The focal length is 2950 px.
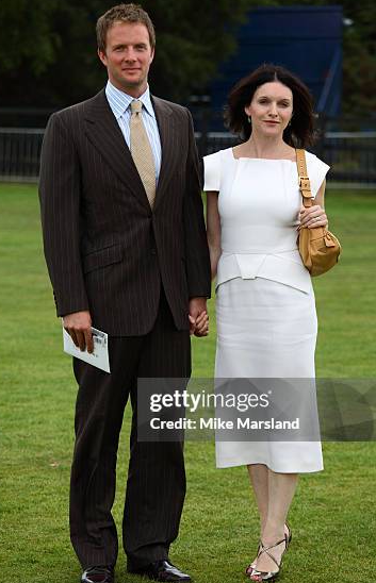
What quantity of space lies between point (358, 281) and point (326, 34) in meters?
44.7

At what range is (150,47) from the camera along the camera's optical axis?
36.5 ft

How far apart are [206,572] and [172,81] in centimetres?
6004

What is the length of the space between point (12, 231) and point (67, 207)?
30.9m

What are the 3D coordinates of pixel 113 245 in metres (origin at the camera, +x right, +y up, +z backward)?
(-0.28, 0.17, -11.06)

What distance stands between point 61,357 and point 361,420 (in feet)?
15.4

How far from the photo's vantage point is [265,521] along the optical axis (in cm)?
1160

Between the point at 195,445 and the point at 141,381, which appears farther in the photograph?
the point at 195,445

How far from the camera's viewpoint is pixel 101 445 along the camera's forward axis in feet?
37.3

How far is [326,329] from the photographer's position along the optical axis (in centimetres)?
2583

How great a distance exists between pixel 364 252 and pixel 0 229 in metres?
5.99

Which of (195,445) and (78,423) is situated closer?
(78,423)

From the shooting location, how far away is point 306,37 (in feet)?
252

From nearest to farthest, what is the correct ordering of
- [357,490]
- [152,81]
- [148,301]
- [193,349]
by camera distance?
[148,301] → [357,490] → [193,349] → [152,81]

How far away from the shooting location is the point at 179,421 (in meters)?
11.7

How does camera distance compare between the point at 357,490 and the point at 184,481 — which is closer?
the point at 184,481

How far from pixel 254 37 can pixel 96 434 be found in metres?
67.9

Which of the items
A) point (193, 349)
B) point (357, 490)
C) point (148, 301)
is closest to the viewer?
point (148, 301)

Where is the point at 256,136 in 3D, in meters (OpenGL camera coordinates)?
(0.27, 0.61, -11.61)

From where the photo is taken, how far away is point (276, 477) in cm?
1152

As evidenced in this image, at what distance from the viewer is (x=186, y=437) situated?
1654cm

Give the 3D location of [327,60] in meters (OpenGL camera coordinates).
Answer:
(3.66, 6.08, -77.49)

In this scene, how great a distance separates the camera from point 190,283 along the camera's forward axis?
37.5 feet
